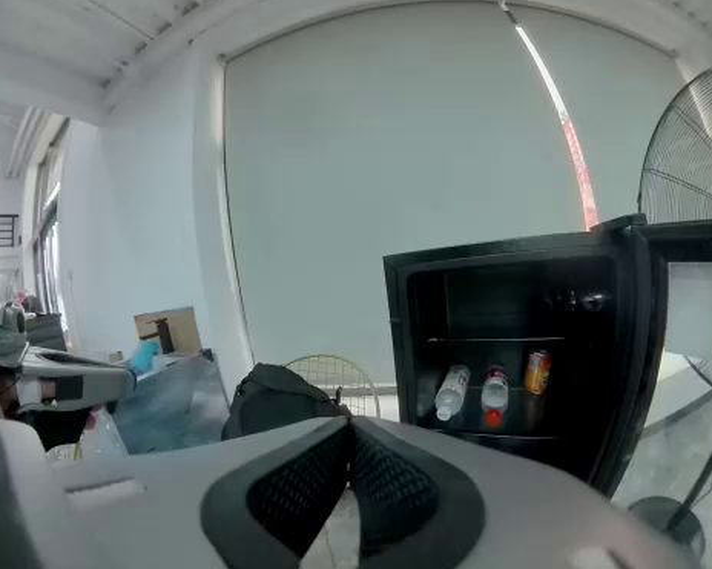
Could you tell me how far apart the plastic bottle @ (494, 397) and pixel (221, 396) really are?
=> around 110.1 centimetres
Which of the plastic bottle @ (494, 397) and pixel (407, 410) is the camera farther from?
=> the plastic bottle @ (494, 397)
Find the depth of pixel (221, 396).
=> around 92.6 centimetres
